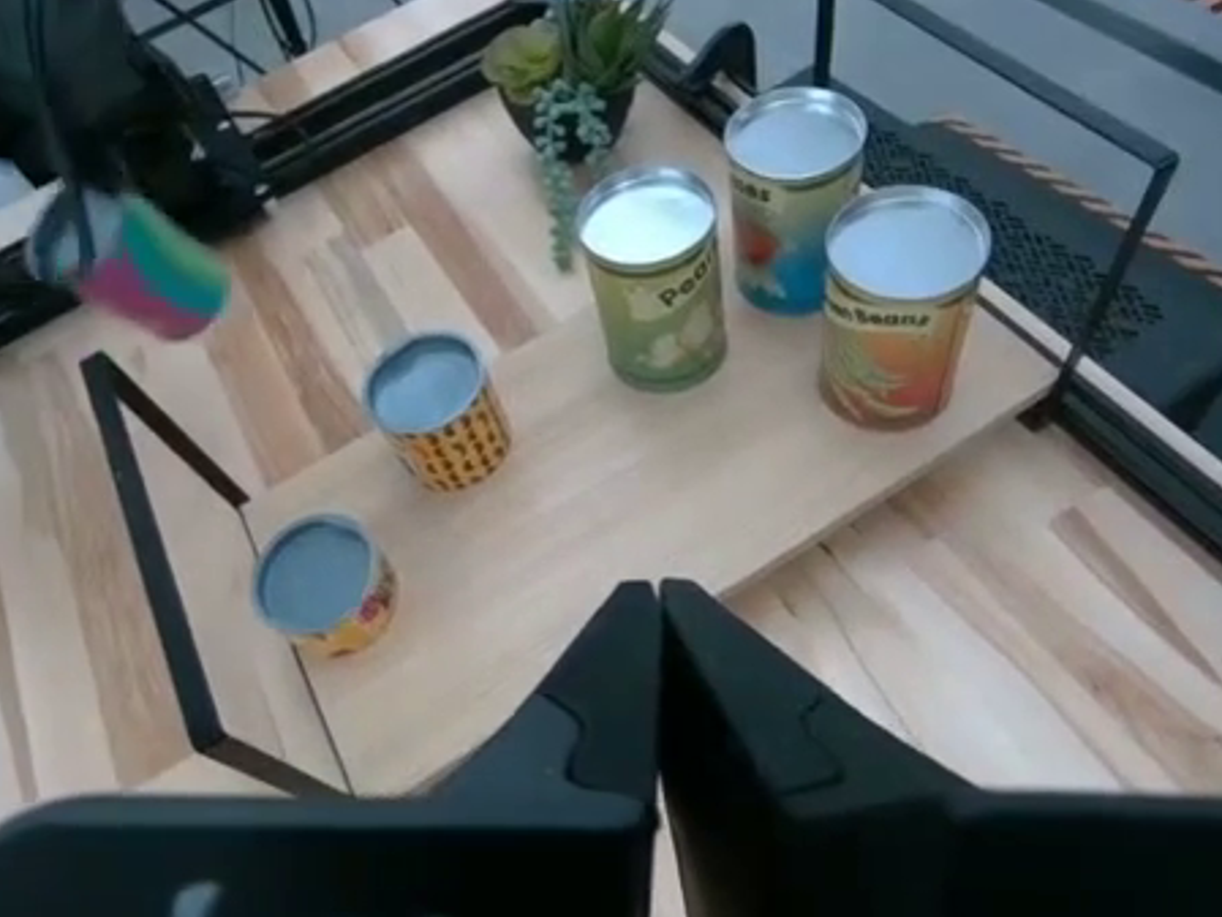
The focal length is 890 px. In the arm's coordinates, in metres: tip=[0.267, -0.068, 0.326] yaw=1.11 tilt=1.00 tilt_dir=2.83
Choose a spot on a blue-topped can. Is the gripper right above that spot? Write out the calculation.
Blue-topped can: pixel (796, 129)
Spot straight below the gripper: below the image
Gap right in the image ≈ 0.063 m
Gap up in the image ≈ 0.341 m
Image right, in the arm's axes = (cos(yaw), sin(yaw)) = (cos(1.11), sin(1.11)) = (0.445, 0.896)
Image up, in the arm's axes = (-sin(yaw), cos(yaw)) = (-0.896, 0.445)
Move = gap right * image right + gap up * image up = 0.063 * (0.445, 0.896) + 0.341 * (-0.896, 0.445) = (-0.278, 0.208) m
Target = tip + move = (0.267, -0.068) + (-0.278, 0.208) = (-0.011, 0.140) m
Distance to move = sqrt((-0.278)^2 + 0.208^2) = 0.347 m
Lined up (within 0.02 m)? 0.347 >= 0.02, so no
